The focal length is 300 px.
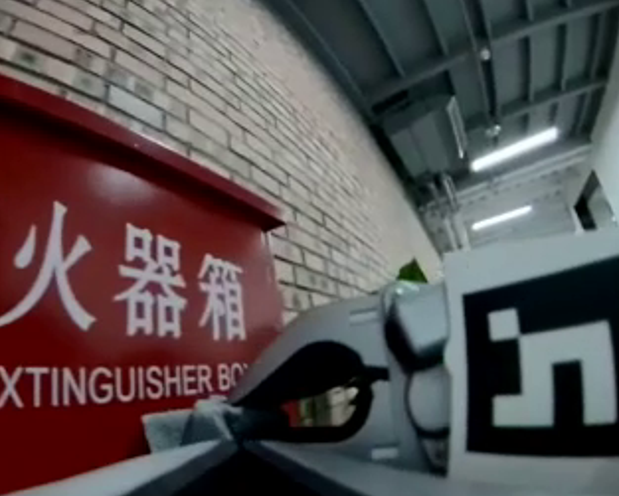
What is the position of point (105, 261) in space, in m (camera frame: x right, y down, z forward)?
(-0.105, 0.004, 0.132)

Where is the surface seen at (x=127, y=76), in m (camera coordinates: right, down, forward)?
(-0.310, -0.333, 0.455)

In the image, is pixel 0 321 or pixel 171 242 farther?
pixel 171 242

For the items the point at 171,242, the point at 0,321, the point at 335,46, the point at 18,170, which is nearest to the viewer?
the point at 0,321

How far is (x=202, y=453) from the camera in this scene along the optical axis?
8.3 centimetres

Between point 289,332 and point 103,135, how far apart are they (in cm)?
16.1

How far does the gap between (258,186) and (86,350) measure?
633mm

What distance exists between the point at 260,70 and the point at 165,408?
118.1 cm

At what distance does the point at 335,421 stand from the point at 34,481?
2.341 ft

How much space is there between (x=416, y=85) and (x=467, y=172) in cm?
202.7

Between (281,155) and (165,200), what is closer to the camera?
(165,200)

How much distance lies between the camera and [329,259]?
93.6 cm

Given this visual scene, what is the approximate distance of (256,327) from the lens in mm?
226

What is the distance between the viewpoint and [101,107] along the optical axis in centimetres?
38.3

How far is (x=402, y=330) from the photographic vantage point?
10.9 centimetres

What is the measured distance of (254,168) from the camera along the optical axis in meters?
0.724

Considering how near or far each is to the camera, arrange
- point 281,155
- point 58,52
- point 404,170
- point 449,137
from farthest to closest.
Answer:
point 404,170
point 449,137
point 281,155
point 58,52

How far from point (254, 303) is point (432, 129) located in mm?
3325

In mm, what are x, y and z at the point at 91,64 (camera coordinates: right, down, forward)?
(-342, -335, 391)

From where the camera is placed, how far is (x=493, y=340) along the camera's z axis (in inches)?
3.42

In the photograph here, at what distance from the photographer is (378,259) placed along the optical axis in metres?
1.498

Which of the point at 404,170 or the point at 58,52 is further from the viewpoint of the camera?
the point at 404,170

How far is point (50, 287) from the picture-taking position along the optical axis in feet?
0.332
